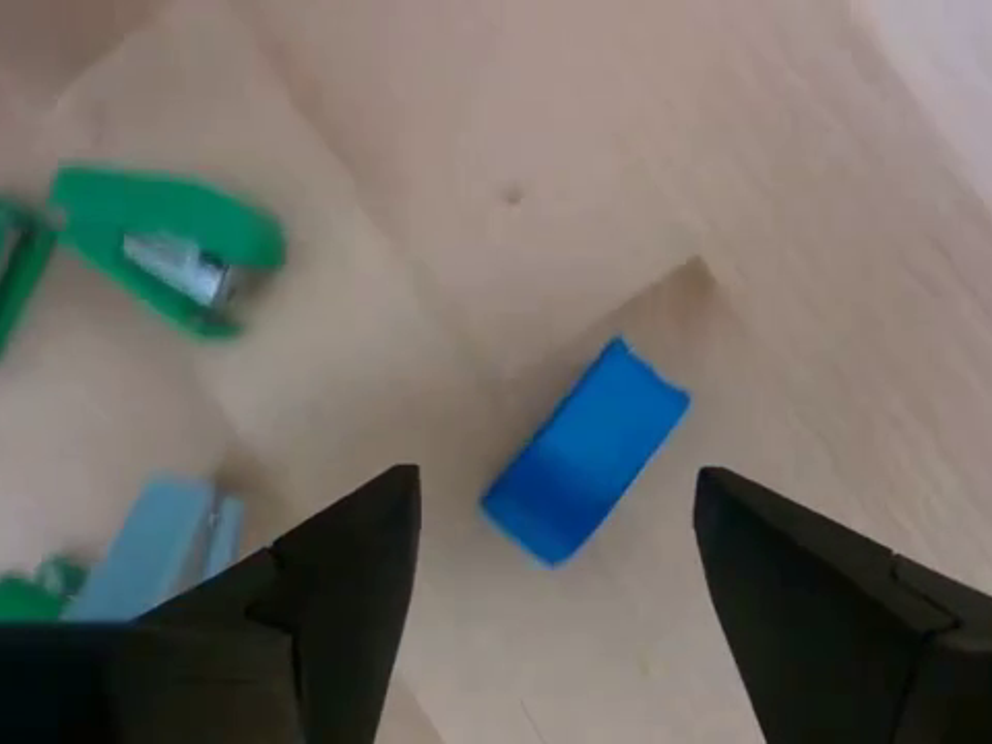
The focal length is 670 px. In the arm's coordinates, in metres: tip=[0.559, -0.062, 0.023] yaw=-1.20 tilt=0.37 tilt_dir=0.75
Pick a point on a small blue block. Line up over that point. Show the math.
Small blue block: at (554, 494)
Going straight down, the gripper lands at: (555, 495)
Gap right in the picture ≈ -0.001 m
Gap up in the picture ≈ 0.000 m
Picture right, in the arm's axes = (cos(yaw), sin(yaw)) = (cos(-1.20), sin(-1.20)) = (0.362, -0.932)
Picture up, in the arm's axes = (-sin(yaw), cos(yaw)) = (0.932, 0.362)
Move = gap right × picture right + gap up × picture up = -0.001 × (0.362, -0.932) + 0.000 × (0.932, 0.362) = (0.000, 0.001) m
Target = tip + move = (0.559, -0.062) + (0.000, 0.001) = (0.559, -0.061) m
Distance to move = √(0.000² + 0.001²) = 0.001 m
Lined up before the move (within 0.02 m)? 0.001 < 0.02, so yes
